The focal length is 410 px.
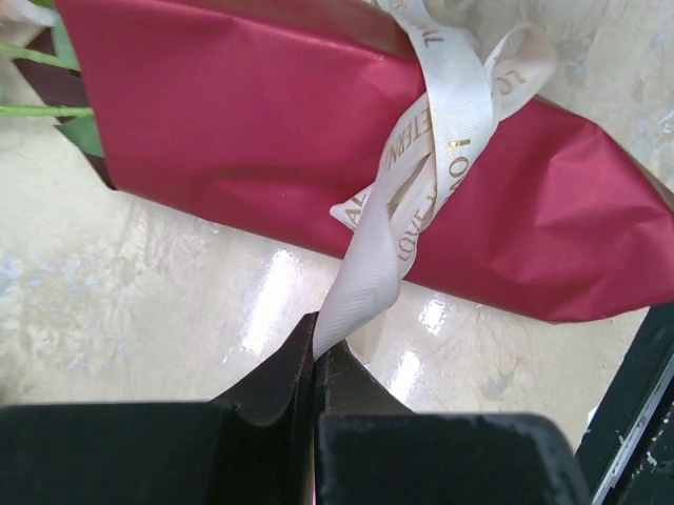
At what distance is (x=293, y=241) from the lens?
0.228 m

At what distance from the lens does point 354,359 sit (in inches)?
3.96

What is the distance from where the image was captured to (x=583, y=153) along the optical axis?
20.1 cm

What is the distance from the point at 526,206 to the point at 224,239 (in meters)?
0.183

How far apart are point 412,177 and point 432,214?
1.9 centimetres

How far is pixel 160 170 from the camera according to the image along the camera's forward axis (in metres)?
0.200

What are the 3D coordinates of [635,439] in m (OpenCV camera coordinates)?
(0.202, 0.127, 0.281)

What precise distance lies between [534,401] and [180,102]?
0.279 metres

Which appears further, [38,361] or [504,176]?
[38,361]

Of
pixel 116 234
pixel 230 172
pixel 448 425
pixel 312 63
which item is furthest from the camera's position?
pixel 116 234

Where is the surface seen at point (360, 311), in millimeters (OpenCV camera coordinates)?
(4, 15, 107)

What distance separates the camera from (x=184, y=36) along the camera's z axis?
0.157 meters

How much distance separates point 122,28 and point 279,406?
0.159 m

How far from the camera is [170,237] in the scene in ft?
0.896

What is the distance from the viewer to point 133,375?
0.943ft

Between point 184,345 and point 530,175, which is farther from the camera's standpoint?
point 184,345

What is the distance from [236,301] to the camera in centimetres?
27.7

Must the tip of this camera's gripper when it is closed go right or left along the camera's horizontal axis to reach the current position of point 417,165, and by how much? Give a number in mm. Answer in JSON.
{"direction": "right", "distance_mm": 39}

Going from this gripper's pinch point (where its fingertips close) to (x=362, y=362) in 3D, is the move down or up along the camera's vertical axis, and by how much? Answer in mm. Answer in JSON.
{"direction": "down", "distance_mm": 48}

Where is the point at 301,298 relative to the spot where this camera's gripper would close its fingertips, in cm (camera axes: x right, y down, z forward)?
(-2.0, 0.4, 12.7)

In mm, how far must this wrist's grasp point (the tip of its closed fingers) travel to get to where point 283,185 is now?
80

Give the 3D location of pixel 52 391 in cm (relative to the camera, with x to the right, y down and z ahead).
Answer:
(-21.0, 9.8, 29.2)

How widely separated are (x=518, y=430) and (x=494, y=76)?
0.187 m

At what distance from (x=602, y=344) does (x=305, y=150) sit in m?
0.233

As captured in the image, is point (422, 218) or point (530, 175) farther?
point (530, 175)

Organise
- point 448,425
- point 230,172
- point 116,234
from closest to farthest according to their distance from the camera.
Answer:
point 448,425 → point 230,172 → point 116,234

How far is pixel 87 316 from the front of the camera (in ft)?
0.929
